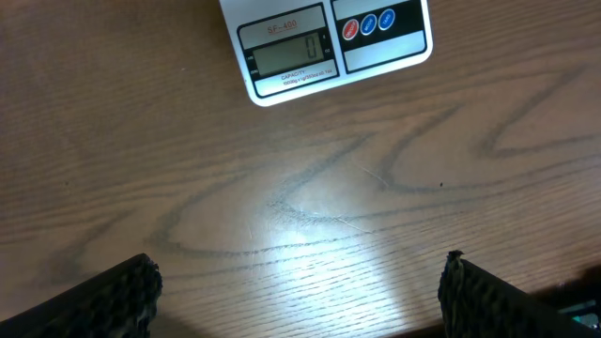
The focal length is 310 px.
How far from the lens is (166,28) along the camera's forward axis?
0.802 feet

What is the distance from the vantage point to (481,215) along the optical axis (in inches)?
11.02

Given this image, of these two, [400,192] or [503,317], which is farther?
[400,192]

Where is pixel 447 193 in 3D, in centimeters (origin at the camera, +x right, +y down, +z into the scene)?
(13.1, 2.2, 27.6)

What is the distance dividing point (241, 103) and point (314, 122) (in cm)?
6.3

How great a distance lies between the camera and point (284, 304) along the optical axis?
0.938 feet

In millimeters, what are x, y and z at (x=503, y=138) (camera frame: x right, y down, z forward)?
(179, -28, 270)

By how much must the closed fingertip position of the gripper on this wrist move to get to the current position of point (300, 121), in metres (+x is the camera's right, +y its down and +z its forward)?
(-0.001, -0.075, 0.165)

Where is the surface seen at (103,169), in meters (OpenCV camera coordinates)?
(-0.171, 0.000, 0.260)

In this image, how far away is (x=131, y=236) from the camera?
0.270 m

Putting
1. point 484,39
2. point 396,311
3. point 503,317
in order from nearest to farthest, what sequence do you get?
point 503,317 → point 484,39 → point 396,311

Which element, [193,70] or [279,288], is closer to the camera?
[193,70]

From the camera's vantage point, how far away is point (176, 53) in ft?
0.813

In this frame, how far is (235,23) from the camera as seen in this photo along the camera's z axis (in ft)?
0.740

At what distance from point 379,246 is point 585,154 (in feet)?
0.671

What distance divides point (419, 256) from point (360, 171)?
100mm

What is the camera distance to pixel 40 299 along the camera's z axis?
0.907 ft

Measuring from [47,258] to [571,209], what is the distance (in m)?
0.482

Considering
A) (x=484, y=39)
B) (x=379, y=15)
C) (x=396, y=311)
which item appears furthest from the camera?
(x=396, y=311)

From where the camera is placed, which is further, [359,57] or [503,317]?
[359,57]

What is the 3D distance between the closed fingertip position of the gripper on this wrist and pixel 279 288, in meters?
0.204

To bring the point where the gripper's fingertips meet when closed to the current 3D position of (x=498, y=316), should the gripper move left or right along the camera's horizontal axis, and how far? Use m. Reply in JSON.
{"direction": "right", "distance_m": 0.049}

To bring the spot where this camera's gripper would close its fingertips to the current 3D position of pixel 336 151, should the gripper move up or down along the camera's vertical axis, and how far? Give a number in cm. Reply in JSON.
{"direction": "up", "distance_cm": 4.9}

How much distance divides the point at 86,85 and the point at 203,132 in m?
0.102

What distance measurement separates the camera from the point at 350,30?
232mm

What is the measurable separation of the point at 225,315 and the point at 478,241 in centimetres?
24.7

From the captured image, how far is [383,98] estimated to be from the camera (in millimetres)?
260
